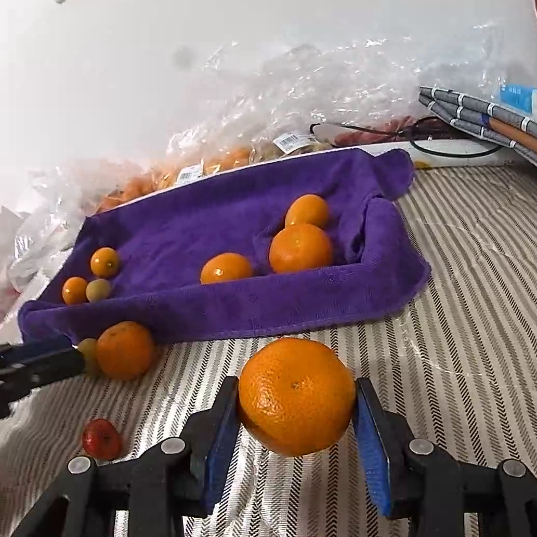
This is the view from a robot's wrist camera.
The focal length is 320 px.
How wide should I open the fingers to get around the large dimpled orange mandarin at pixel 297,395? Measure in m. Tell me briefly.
Roughly 0.04m.
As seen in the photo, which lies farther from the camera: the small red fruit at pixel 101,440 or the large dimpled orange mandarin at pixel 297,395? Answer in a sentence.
The farther one is the small red fruit.
